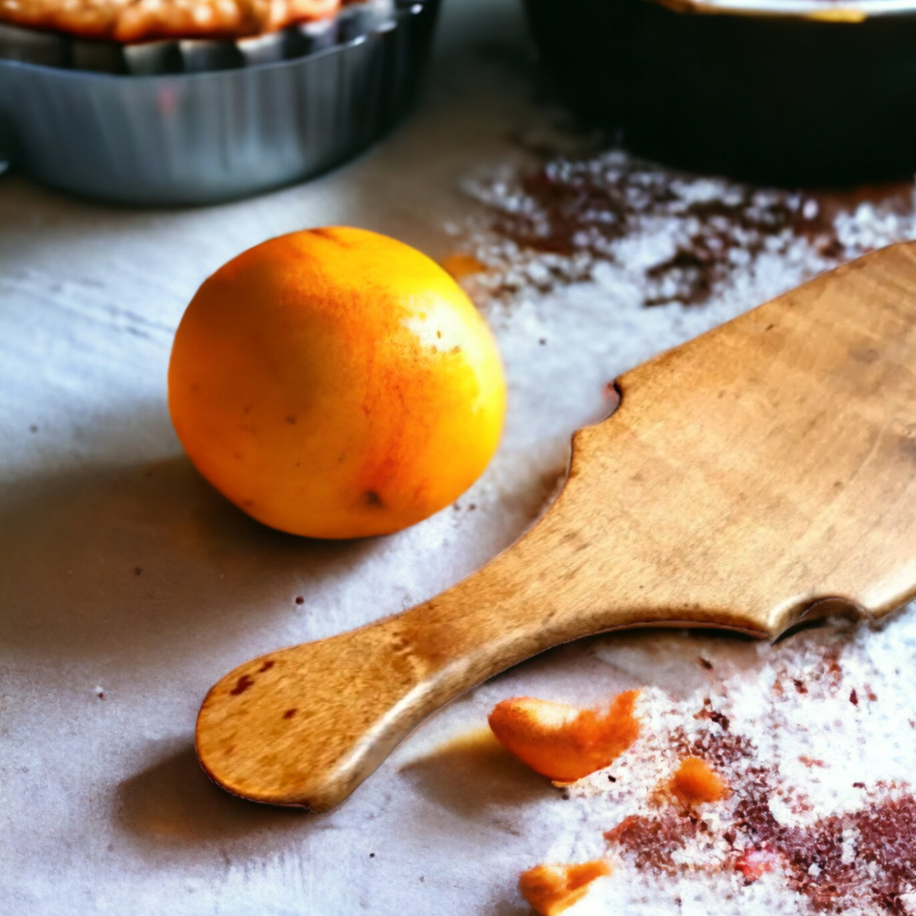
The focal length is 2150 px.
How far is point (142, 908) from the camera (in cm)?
42.8
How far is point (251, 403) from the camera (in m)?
0.464
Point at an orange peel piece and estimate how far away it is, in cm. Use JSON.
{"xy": [565, 734], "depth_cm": 44.7}
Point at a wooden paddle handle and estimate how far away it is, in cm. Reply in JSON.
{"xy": [401, 673], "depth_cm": 45.0}
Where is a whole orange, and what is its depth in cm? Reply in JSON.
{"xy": [335, 384], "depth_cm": 46.1}
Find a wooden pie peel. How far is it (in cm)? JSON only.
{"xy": [736, 502], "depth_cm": 49.0}
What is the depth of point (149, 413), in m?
0.531
